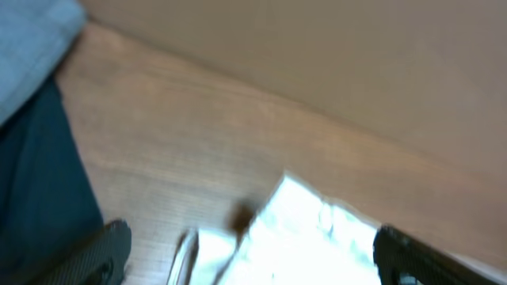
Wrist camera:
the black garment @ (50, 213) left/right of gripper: left
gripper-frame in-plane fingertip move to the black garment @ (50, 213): left: 15.4 cm; down: 6.1 cm
